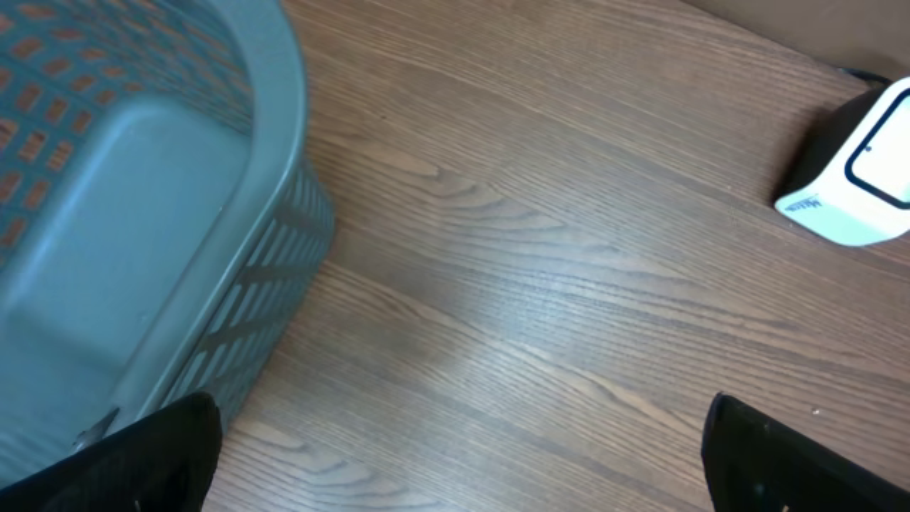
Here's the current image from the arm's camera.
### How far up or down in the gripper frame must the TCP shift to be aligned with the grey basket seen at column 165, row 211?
7.8 centimeters down

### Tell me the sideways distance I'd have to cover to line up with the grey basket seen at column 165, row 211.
27.7 centimeters to the left

